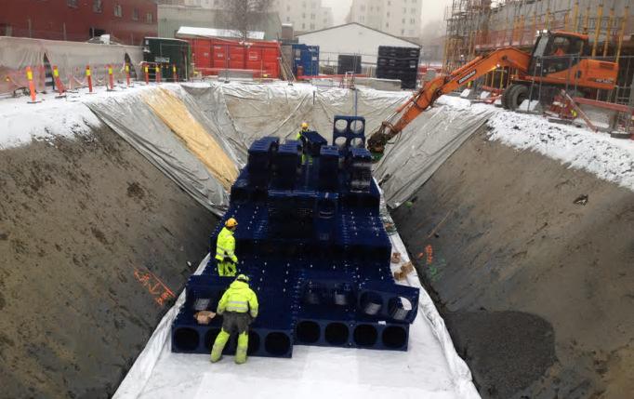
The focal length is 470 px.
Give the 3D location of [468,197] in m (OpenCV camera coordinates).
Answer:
(3.76, -0.05, 11.77)

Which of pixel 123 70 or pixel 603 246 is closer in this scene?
pixel 603 246

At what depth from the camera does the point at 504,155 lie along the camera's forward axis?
11906mm

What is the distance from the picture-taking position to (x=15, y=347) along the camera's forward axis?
5.64m

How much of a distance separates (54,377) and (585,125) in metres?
12.3

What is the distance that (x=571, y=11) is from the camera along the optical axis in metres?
22.6

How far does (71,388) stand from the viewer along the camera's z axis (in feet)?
19.6

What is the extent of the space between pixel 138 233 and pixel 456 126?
10347mm

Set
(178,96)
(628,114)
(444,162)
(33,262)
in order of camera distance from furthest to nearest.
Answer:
(178,96)
(444,162)
(628,114)
(33,262)

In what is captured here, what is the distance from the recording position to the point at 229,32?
46.8 m

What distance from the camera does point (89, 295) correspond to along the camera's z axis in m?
7.23

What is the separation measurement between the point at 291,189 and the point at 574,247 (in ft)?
20.7

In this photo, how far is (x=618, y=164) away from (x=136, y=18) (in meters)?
33.1

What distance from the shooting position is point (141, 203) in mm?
10484

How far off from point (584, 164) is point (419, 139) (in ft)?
28.1

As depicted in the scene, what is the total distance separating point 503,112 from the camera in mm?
14367

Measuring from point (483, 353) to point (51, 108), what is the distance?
9.99 m

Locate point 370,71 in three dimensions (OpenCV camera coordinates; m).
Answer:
(3.83, -9.19, 33.84)

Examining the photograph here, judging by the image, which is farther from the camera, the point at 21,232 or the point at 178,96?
the point at 178,96

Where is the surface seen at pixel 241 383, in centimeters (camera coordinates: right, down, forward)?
(-113, 274, 703)

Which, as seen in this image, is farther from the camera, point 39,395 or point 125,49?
point 125,49

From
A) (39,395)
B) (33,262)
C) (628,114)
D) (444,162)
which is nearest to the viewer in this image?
(39,395)

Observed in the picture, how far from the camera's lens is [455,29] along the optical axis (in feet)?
114
